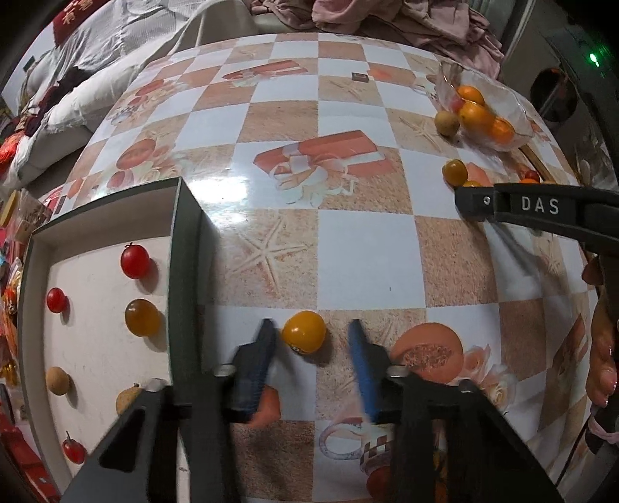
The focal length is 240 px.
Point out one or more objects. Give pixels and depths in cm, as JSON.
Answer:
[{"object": "shallow box", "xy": [181, 247], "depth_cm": 11.6}, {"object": "yellow cherry tomato", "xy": [304, 331], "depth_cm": 11.0}]

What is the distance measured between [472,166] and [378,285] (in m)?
0.154

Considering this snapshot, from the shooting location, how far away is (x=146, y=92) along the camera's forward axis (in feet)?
0.703

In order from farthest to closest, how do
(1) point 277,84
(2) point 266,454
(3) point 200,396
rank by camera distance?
(1) point 277,84 → (2) point 266,454 → (3) point 200,396

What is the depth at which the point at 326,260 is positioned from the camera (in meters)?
0.139

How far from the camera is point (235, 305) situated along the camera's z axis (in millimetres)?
130

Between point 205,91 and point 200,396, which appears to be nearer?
point 200,396

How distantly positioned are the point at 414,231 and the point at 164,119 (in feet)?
0.876

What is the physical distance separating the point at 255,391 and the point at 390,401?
0.046 m

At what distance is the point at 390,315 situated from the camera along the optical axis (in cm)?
12.9

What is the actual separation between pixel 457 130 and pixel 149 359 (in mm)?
306

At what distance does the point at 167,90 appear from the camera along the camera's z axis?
21.0 cm

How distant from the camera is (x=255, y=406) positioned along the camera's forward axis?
0.069 m

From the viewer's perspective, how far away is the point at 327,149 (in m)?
0.167

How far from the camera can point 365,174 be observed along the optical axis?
6.29 inches

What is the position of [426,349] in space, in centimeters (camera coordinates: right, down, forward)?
(6.7, 5.0, 12.3)

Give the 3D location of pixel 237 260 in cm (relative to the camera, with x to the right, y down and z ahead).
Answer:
(-4.4, -0.3, 13.8)

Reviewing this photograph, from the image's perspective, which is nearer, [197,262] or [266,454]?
[266,454]
